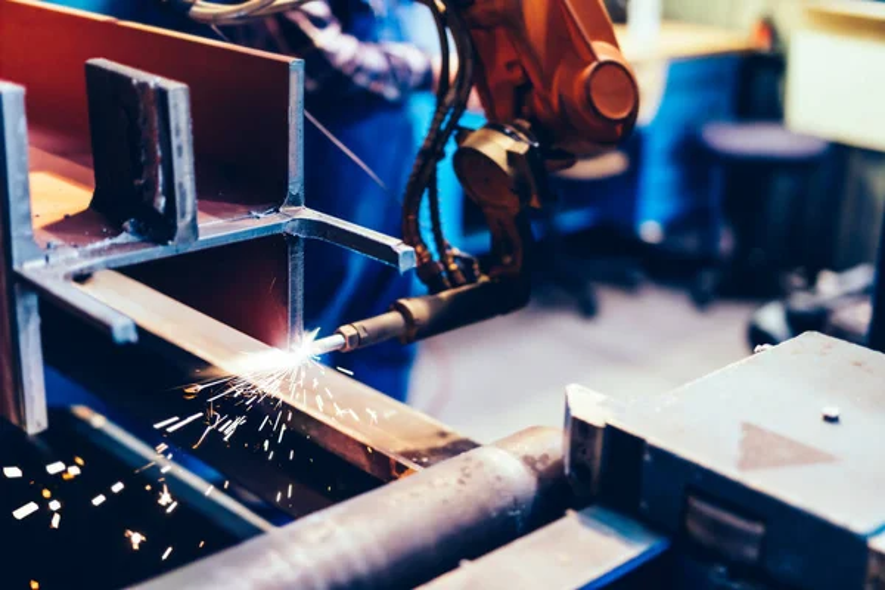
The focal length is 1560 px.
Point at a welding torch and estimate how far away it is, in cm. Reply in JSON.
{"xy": [428, 316], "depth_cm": 193.0}
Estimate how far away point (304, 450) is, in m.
1.796
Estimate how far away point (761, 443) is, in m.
1.423
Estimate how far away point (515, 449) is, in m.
1.570
